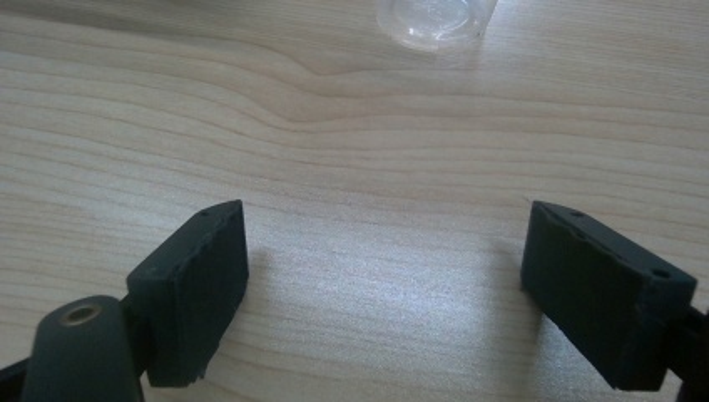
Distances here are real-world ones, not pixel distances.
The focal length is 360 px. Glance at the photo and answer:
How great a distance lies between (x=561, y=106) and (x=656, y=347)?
9.7 centimetres

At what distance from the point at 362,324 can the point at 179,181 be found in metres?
0.074

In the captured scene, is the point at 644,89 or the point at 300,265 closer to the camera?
the point at 300,265

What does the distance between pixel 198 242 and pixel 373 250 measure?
0.169 ft

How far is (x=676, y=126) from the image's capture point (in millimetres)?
127

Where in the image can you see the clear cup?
(435, 20)

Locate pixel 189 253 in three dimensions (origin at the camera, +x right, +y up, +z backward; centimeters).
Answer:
(-3.0, -1.0, -6.7)

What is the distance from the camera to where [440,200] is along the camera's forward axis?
4.51 inches

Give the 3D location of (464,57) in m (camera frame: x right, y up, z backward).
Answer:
(0.045, 0.058, -0.145)

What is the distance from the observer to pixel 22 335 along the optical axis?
96 millimetres

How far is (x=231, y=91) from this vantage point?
0.137m

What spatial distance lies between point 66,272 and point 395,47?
0.138 metres

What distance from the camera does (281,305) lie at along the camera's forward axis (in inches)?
3.91

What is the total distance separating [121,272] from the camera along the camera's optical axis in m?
0.104

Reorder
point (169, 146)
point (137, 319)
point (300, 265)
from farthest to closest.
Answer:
point (169, 146), point (300, 265), point (137, 319)

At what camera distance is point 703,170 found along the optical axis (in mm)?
119

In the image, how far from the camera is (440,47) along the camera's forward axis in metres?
0.148

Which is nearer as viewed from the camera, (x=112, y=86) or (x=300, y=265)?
(x=300, y=265)
